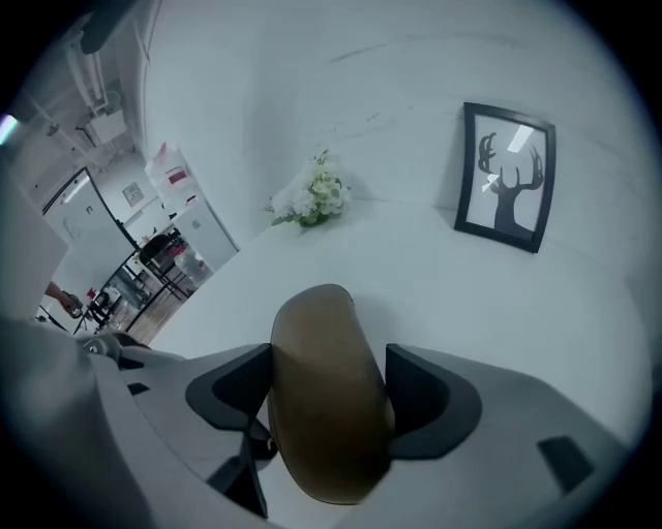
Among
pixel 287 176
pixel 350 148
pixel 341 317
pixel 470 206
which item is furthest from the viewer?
pixel 287 176

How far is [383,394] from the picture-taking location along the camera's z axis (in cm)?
7.3

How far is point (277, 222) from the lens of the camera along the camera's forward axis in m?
0.29

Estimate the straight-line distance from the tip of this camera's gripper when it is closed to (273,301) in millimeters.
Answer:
117

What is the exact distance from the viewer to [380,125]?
22.8 centimetres

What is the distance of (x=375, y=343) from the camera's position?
0.14 meters

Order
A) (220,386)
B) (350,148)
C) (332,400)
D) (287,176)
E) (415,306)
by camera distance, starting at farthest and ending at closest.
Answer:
(287,176), (350,148), (415,306), (332,400), (220,386)

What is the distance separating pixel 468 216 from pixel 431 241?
8.6cm

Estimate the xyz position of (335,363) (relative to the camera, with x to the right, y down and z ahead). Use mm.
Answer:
(3, 52, 76)

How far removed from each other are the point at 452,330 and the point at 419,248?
123mm

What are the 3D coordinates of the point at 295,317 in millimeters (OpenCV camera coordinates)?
(-23, 35, 101)

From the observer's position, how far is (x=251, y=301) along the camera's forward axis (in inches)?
8.29

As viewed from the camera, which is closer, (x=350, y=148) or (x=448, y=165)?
(x=448, y=165)

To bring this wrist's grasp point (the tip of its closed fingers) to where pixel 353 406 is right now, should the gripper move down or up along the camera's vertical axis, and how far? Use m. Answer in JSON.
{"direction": "down", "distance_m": 0.018}

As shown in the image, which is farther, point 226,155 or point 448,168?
point 226,155

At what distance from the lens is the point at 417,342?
4.99 inches

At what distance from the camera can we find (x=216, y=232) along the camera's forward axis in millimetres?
1202

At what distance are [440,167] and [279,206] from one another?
1.000 feet

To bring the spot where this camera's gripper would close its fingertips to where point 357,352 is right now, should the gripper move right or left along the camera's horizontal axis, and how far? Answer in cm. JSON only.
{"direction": "right", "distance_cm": 2.3}

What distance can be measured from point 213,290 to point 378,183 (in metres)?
0.40

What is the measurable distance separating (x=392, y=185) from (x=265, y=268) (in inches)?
12.10

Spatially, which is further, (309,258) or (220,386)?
(309,258)

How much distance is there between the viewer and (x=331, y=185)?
10.63 inches

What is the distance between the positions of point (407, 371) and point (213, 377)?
0.272 ft

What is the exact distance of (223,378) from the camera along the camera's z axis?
4.6 centimetres

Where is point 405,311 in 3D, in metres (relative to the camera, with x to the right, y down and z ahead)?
(0.081, 0.048, 0.151)

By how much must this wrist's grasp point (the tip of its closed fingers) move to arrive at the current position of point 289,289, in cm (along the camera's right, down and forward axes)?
(-4.8, -2.1, 10.3)
